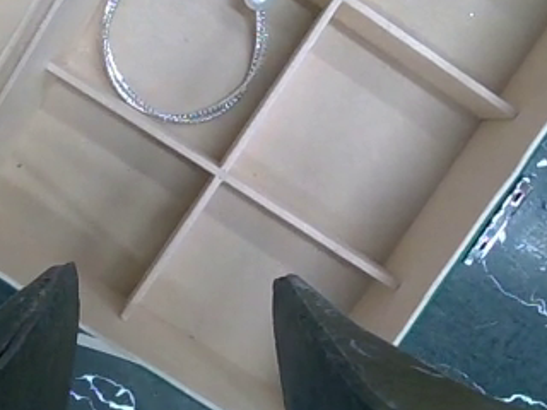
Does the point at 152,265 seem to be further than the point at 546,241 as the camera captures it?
No

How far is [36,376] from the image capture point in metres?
0.102

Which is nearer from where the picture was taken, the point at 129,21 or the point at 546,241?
the point at 129,21

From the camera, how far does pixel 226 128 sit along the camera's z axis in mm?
282

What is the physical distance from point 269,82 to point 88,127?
0.259 feet

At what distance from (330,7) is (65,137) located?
12.1cm

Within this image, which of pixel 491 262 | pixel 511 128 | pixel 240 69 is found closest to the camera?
pixel 511 128

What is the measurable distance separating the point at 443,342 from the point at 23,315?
9.39 inches

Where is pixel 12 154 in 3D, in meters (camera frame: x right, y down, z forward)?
(-0.112, -0.022, 0.276)

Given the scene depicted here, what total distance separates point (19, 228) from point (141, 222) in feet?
0.173

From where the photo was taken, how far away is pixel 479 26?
0.942 ft

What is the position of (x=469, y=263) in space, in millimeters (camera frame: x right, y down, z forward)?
(85, 26, 306)

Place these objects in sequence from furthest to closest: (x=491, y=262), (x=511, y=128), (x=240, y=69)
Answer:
(x=491, y=262)
(x=240, y=69)
(x=511, y=128)

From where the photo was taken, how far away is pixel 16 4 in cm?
21.7

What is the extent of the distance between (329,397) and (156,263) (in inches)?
6.98

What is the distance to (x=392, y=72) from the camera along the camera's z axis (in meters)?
0.286

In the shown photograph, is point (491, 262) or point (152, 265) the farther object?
point (491, 262)

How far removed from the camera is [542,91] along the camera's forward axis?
25.5 centimetres

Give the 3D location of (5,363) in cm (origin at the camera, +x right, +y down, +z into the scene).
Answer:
(-3.6, 2.1, 8.6)

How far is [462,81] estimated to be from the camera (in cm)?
25.9

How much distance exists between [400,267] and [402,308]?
0.095ft

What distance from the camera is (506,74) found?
290mm

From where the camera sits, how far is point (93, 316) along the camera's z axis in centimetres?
24.1
